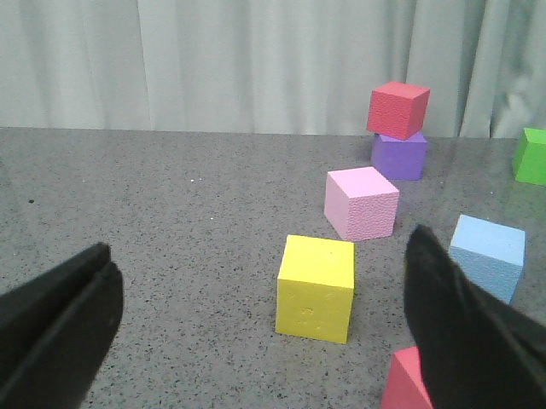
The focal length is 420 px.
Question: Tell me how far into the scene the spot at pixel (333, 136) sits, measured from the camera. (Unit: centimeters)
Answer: 74.7 cm

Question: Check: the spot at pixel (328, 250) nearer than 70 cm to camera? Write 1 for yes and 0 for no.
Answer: 1

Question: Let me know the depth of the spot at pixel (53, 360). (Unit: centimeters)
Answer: 7.2 cm

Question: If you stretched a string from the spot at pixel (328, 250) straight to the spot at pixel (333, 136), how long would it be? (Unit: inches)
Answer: 16.3 in

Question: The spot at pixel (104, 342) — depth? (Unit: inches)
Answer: 3.6 in

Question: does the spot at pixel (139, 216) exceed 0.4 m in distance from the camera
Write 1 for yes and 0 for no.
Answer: 1

